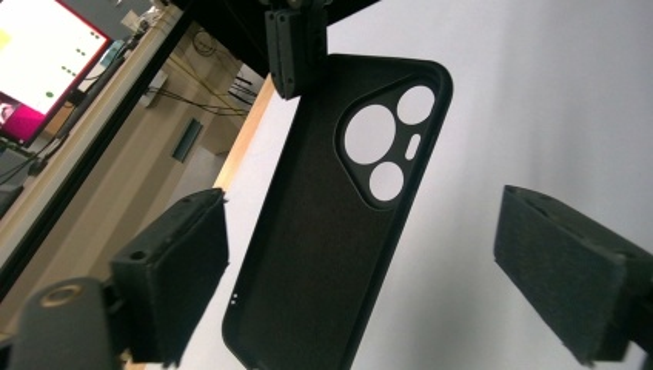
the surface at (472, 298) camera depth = 0.215 m
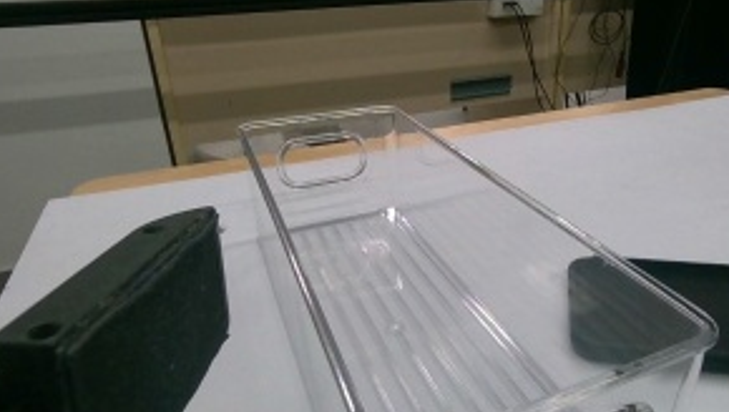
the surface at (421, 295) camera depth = 0.285 m
